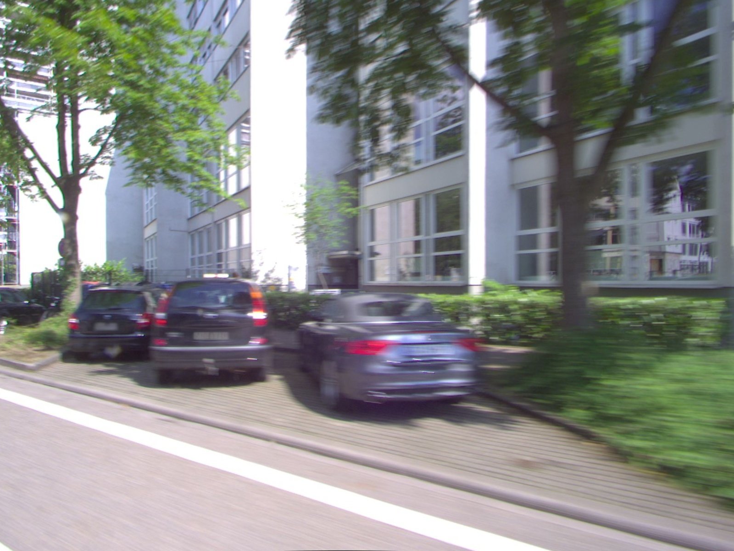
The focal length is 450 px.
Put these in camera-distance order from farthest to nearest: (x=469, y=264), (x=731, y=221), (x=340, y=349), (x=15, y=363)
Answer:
(x=469, y=264) → (x=731, y=221) → (x=15, y=363) → (x=340, y=349)

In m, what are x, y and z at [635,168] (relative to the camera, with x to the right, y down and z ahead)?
(6.94, -2.66, 12.22)

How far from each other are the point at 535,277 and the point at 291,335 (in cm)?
746

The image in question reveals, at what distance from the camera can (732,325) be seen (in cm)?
938

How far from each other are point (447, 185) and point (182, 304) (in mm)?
9462

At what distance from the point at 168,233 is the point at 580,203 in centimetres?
2420

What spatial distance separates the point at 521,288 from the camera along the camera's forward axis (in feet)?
45.1

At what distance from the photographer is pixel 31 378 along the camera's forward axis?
6938 millimetres

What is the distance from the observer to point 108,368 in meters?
7.76

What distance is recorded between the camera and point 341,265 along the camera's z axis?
63.6 ft

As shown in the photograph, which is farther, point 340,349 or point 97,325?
point 97,325

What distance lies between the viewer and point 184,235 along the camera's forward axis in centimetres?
2604

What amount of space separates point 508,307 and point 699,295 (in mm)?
3946

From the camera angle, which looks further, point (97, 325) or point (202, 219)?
point (202, 219)

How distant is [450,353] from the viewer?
194 inches

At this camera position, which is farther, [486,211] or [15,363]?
[486,211]

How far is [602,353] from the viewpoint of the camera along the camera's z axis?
5.53 metres

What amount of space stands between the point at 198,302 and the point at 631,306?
8362 millimetres

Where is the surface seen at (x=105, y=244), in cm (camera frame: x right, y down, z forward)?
(-1797, -201, 2986)

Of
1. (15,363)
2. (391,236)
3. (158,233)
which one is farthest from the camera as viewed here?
(158,233)

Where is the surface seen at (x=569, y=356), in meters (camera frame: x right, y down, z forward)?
(2.46, 0.95, 5.66)

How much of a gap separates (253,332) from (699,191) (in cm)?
1572

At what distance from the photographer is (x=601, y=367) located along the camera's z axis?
533cm
